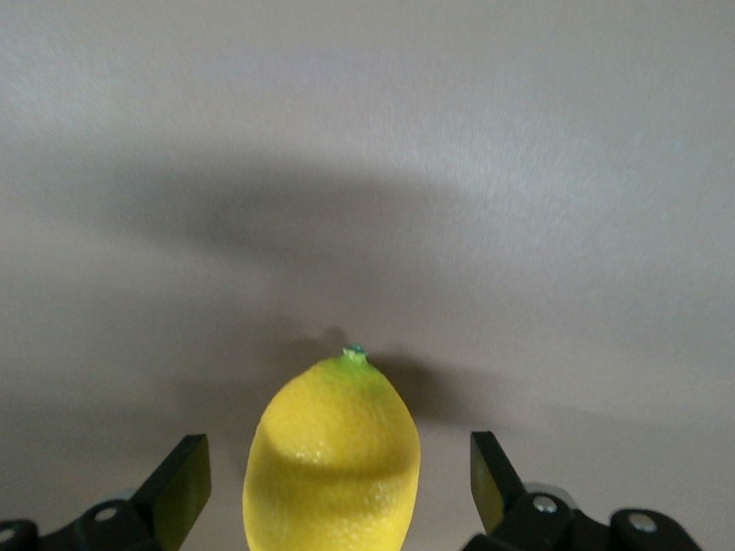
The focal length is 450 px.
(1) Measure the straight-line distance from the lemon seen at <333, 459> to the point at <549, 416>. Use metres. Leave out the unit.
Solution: 0.09
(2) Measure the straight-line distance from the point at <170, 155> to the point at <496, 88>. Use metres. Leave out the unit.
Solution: 0.12
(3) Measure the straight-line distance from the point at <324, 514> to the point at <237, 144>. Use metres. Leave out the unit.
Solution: 0.13
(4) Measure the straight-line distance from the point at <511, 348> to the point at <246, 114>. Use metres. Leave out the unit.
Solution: 0.14
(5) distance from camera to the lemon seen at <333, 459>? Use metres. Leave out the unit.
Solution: 0.14
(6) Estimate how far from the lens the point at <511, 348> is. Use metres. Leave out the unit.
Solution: 0.18
